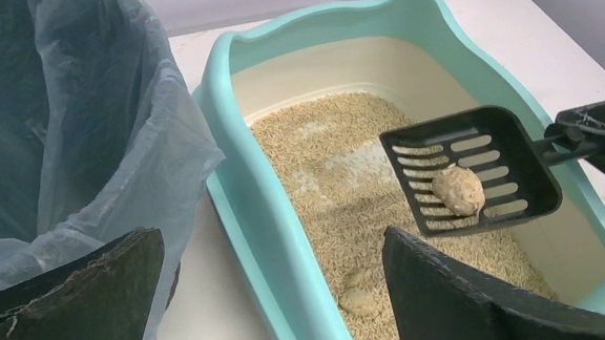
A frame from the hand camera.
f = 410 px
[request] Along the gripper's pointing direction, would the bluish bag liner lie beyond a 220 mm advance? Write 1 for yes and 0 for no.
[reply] 0
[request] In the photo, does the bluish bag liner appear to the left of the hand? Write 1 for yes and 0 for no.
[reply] 1
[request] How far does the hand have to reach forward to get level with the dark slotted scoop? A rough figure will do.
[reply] 165 mm
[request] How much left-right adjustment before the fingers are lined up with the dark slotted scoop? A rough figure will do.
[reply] 174 mm to the right
